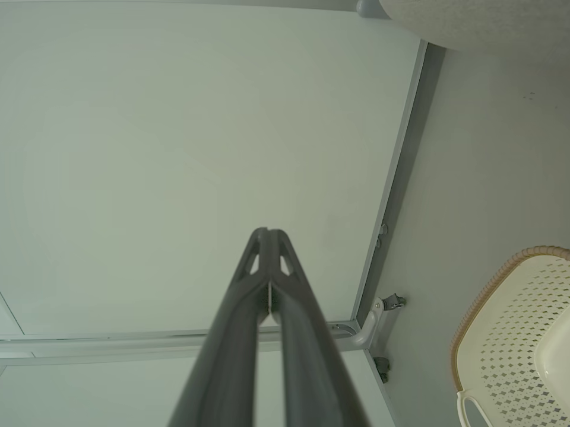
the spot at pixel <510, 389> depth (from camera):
18.1 inches
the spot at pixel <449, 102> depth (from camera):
27.5 inches
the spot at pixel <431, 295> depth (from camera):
30.7 inches
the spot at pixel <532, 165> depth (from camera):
20.2 inches
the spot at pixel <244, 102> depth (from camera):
26.6 inches
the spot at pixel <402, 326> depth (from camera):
36.0 inches
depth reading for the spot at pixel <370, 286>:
42.4 inches
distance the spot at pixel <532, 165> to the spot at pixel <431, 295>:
15.6 inches
